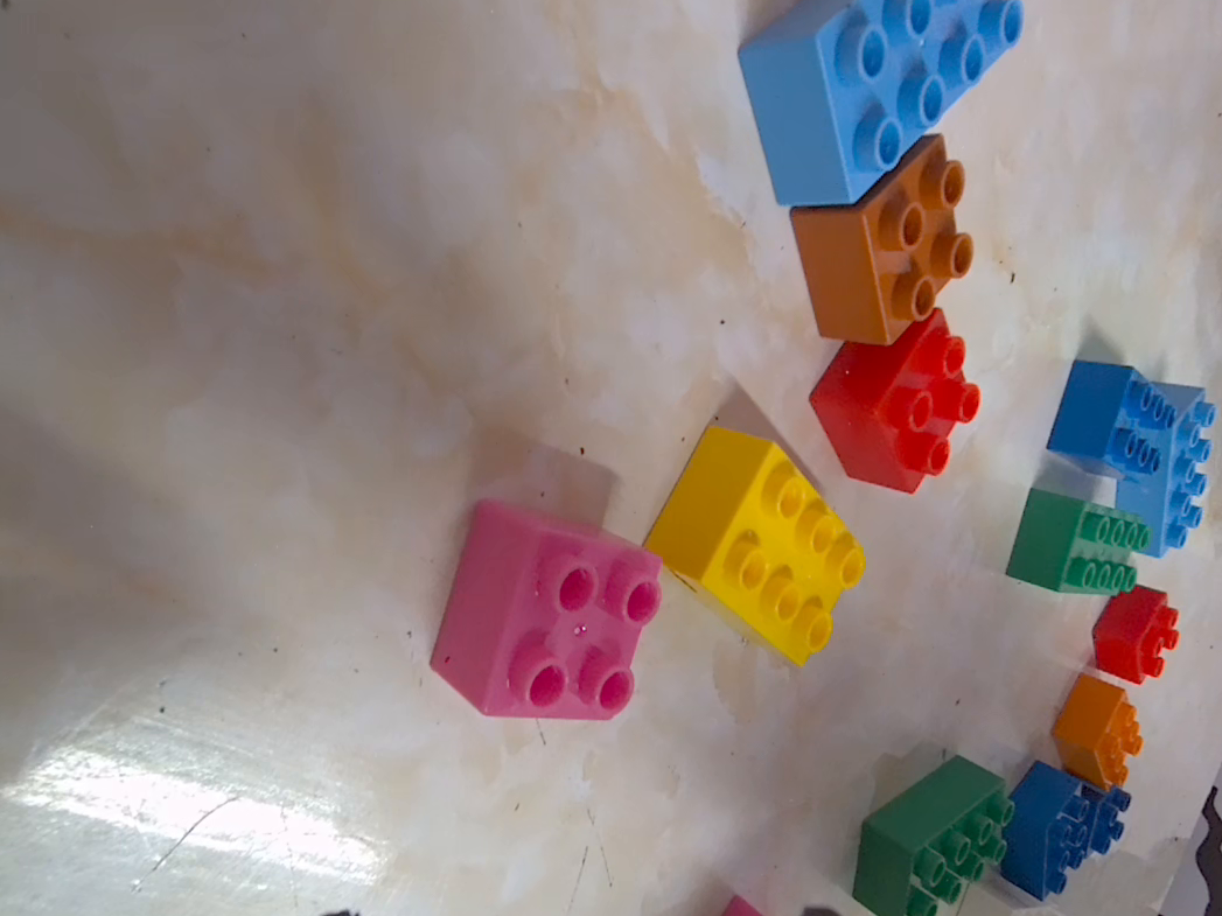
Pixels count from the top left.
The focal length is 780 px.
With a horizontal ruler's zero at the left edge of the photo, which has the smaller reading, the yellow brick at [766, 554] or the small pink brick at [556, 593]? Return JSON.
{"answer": "the small pink brick"}
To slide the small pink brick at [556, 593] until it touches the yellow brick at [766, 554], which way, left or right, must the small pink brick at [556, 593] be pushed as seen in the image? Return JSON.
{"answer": "right"}
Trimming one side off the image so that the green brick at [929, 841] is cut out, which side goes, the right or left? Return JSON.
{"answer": "right"}
